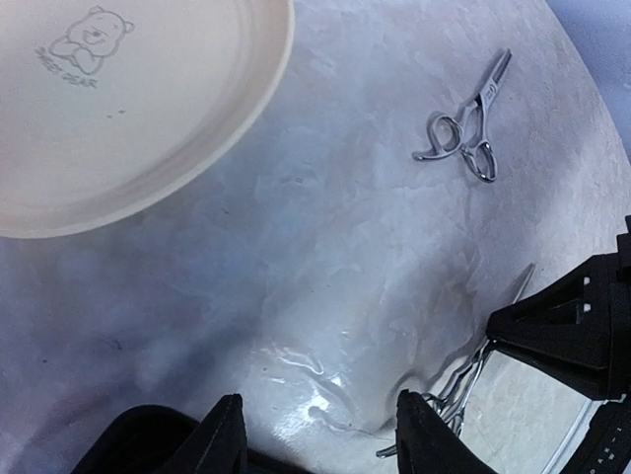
To bring the fingertips to the cream round plate @ column 149, row 127, the gripper must move 7.3 cm left, 7.1 cm up and 7.8 cm forward.
